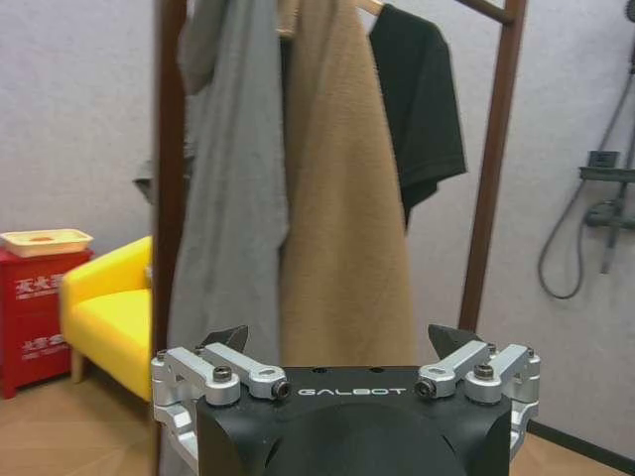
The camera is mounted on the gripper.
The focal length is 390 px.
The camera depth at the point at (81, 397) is 1.58 meters.
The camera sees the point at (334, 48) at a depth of 0.37 meters.
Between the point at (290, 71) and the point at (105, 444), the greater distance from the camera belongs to the point at (105, 444).
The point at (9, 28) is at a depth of 1.52 meters.
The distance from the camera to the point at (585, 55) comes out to 1.44 meters.
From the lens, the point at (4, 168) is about 1.58 meters away.
